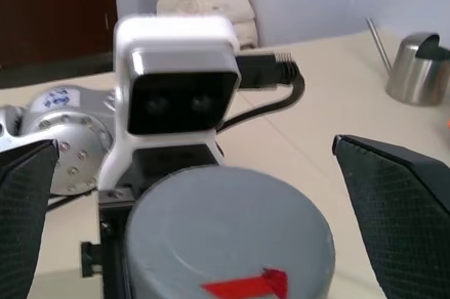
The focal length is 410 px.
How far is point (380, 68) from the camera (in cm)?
67.8
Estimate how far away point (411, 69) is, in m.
0.558
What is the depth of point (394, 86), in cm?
59.0
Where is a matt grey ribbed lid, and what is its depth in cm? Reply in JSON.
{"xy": [212, 223], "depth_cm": 8.4}
